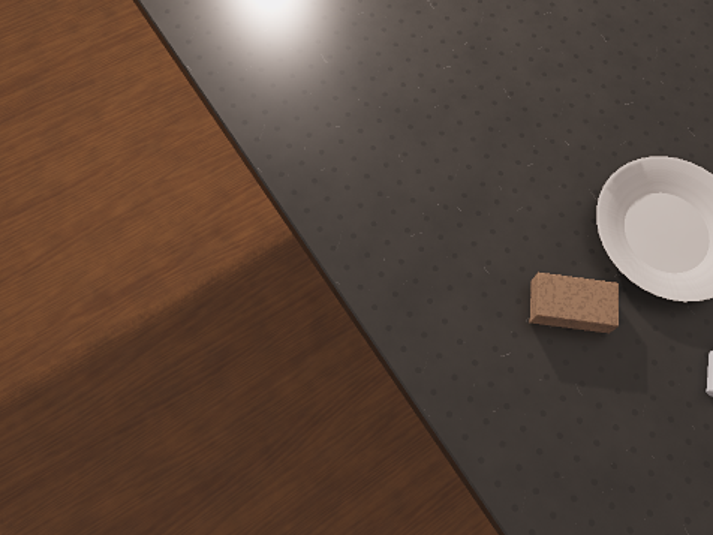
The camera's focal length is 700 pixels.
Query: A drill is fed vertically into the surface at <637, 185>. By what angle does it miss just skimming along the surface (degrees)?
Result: 64
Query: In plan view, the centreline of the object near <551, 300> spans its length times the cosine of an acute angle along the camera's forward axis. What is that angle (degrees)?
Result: 87
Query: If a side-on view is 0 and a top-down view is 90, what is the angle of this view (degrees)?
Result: 70
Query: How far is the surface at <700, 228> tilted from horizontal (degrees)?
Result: 2
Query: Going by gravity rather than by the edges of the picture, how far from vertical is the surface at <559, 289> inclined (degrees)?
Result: 90
